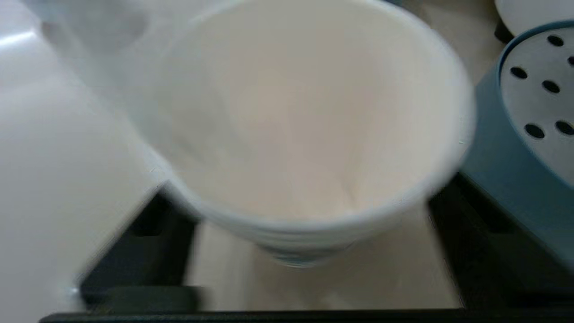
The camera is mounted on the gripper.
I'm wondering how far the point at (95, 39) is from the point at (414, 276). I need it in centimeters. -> Close to 31.6 centimeters.
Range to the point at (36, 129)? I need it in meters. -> The camera is 0.213 meters from the point at (36, 129).
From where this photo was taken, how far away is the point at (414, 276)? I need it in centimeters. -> The point at (414, 276) sits about 15.0 centimeters away.
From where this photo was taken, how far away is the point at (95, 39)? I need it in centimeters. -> 26.4 centimeters or so.
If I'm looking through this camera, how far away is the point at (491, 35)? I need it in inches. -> That's 9.3 inches.
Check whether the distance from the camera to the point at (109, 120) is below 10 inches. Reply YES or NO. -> YES
